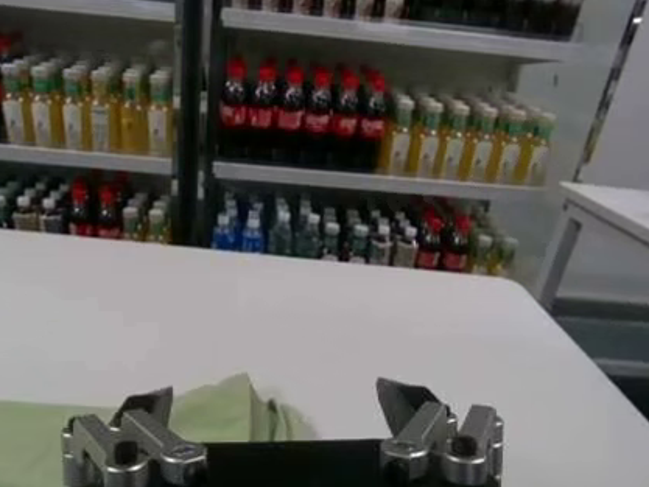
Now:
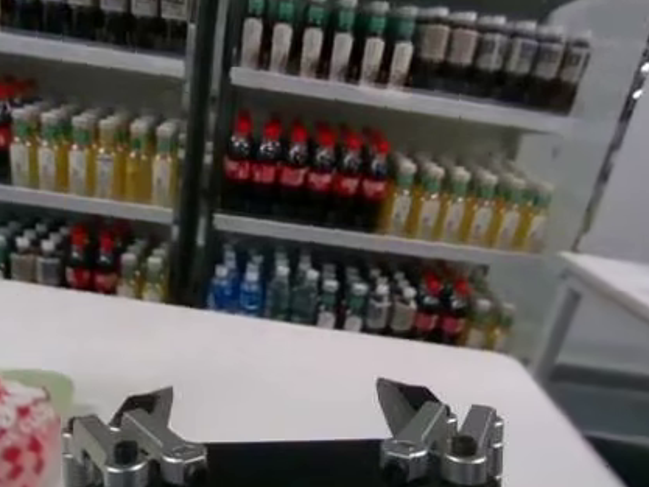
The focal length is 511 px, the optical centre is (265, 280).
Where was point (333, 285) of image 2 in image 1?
[335, 228]
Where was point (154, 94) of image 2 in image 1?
[145, 41]
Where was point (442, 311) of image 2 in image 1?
[444, 249]
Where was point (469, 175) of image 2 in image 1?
[468, 108]
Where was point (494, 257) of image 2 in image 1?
[494, 192]
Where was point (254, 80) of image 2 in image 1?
[246, 20]
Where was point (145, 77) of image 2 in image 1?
[133, 23]
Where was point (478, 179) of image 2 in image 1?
[478, 113]
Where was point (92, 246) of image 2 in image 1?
[93, 201]
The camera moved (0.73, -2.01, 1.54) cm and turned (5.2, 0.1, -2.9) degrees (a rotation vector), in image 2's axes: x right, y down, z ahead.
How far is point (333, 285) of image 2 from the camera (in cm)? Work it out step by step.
Same point in image 1: (335, 228)
Lens distortion: small
Corrected for the turn = (335, 228) rotated by (-5.2, -0.1, 2.9) degrees = (335, 278)
Shift in y = 278 - 285 = -7 px, too small to triangulate
Depth by eye ≈ 138.4 cm
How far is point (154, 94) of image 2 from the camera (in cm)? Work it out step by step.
Same point in image 1: (145, 41)
Lens distortion: small
Corrected for the turn = (145, 41) rotated by (-5.2, -0.1, 2.9) degrees = (159, 90)
Shift in x = 159 - 154 = 5 px, too small to triangulate
Depth by eye ≈ 150.7 cm
